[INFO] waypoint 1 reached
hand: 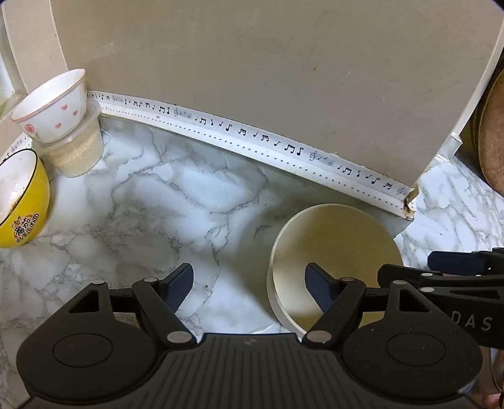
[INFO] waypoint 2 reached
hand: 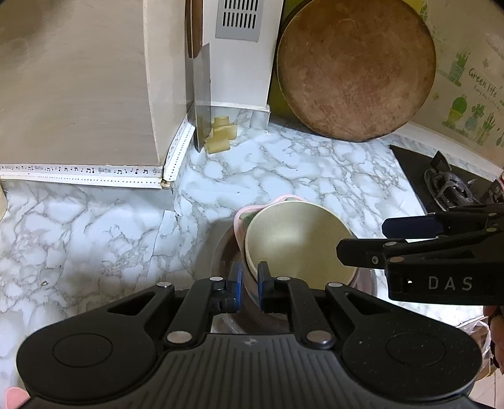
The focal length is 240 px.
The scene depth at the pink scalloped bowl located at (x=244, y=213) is eleven inches.
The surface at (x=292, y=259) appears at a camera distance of ten inches.
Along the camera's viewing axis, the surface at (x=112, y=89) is eight inches out.
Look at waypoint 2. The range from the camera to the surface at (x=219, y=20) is thirteen inches.
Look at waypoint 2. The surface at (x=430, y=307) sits eleven inches from the camera.
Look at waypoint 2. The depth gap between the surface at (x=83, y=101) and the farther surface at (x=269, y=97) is twelve inches.
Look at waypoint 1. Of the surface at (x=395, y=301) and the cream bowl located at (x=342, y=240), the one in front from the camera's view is the surface at (x=395, y=301).
